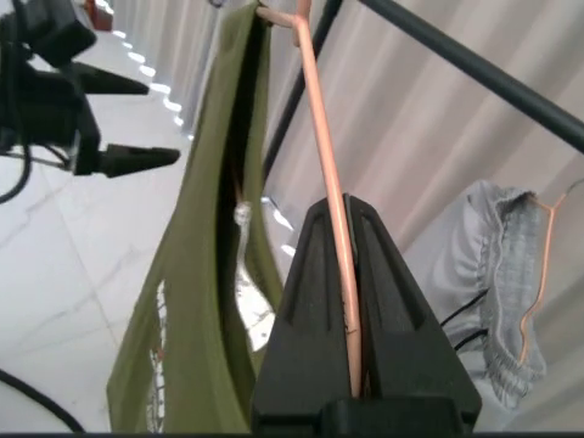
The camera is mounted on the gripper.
What's the depth to pixel (16, 370)? roughly 103.2 cm
What's the depth to pixel (99, 60)? roughly 227.2 cm
What's the depth to pixel (40, 417)? roughly 97.2 cm
What's the depth to pixel (114, 340)? roughly 117.4 cm
